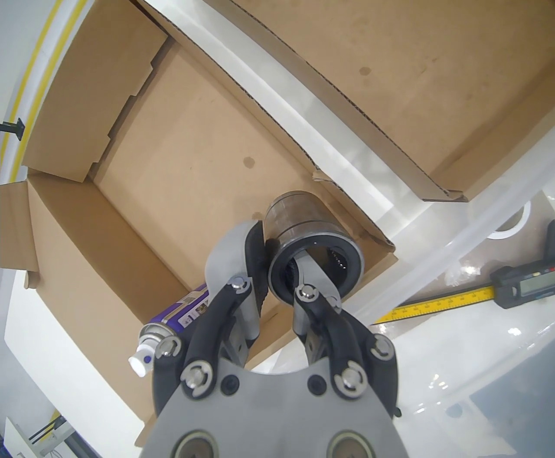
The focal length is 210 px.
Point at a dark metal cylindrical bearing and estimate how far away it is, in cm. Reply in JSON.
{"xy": [297, 221], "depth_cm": 12.1}
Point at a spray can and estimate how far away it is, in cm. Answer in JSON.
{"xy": [185, 310], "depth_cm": 18.0}
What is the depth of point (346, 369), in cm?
6.1
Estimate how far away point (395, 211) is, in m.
0.188
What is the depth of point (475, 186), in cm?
11.5
